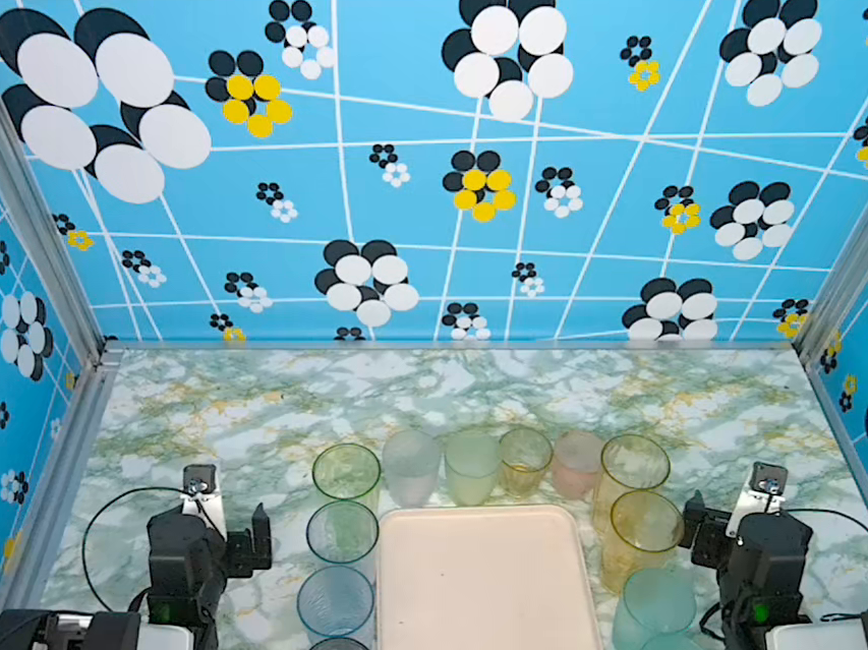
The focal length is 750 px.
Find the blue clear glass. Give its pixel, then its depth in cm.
(338, 599), 86.4 cm
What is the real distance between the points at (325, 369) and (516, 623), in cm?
49.9
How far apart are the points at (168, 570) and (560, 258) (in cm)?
75.0
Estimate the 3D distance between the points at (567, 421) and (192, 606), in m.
0.624
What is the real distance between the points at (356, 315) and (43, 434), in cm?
51.7
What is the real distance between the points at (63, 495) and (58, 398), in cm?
18.7
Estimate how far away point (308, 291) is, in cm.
119.1
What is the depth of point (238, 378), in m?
1.187
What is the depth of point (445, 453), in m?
0.978
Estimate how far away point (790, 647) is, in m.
0.679
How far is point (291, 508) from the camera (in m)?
1.036
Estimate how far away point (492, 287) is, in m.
1.197
